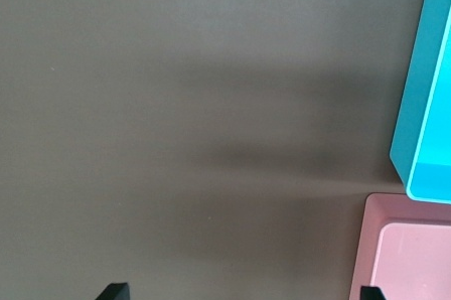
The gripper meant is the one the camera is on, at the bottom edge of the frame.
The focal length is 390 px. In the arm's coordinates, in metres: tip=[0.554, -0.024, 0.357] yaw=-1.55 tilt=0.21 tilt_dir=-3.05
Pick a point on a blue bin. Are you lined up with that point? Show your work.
Blue bin: pixel (423, 92)
Spot straight below the gripper: (258, 111)
Error right in the picture ≈ 0.181 m
Error up in the picture ≈ 0.036 m
Picture right, in the arm's axes = (cos(yaw), sin(yaw)) = (cos(-1.55), sin(-1.55)) = (0.021, -1.000)
Picture up, in the arm's axes = (-sin(yaw), cos(yaw)) = (1.000, 0.021)
Move = error right × picture right + error up × picture up = 0.181 × (0.021, -1.000) + 0.036 × (1.000, 0.021) = (0.040, -0.180) m
Target = tip + move = (0.554, -0.024) + (0.040, -0.180) = (0.594, -0.204) m
Length of the move = √(0.040² + (-0.180)²) = 0.184 m
Lined up (within 0.02 m)? 0.184 ≥ 0.02, so no
